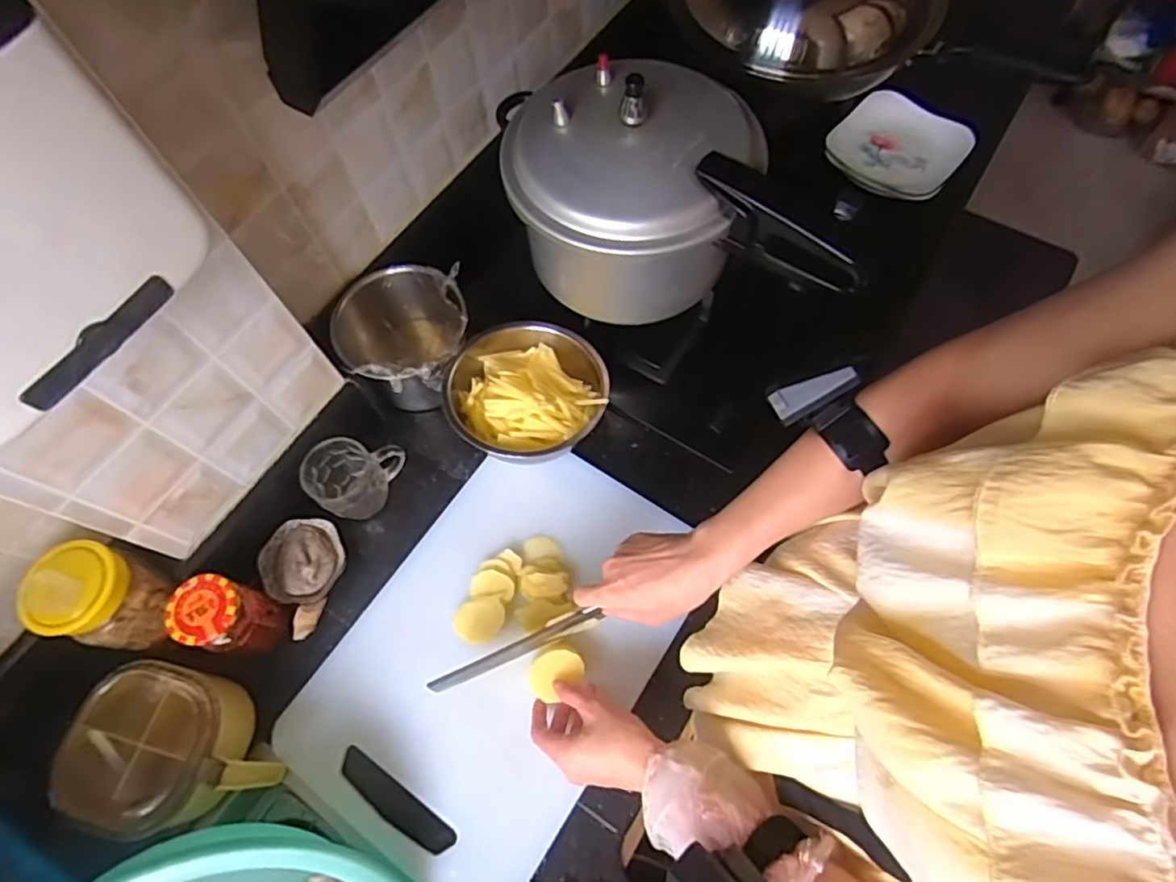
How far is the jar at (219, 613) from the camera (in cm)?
61.6
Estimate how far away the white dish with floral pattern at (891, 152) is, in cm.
90.0
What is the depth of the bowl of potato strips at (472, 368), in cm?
73.2
